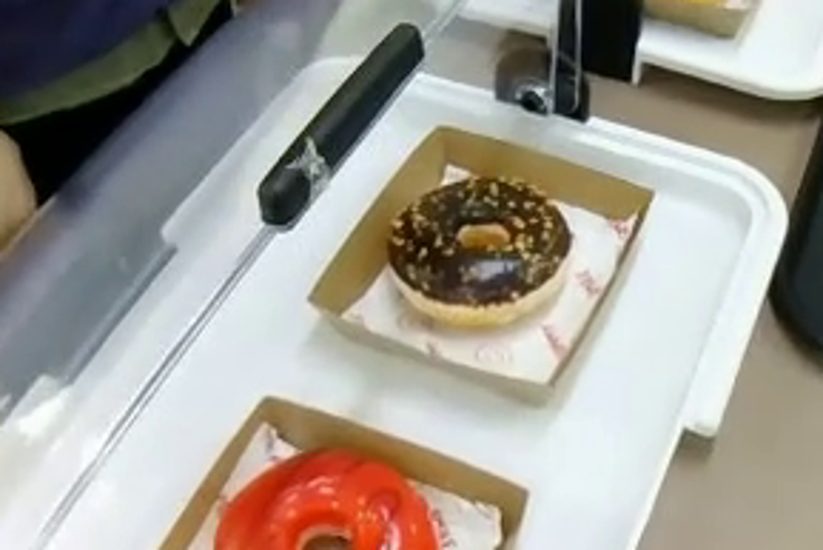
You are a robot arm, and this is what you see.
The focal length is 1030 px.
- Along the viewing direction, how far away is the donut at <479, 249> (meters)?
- ~0.514 meters
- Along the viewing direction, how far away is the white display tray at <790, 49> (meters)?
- ~0.677 meters
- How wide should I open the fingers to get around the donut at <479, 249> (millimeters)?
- ~89 millimeters
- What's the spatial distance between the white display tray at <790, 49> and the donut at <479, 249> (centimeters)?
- ~29.5 centimeters
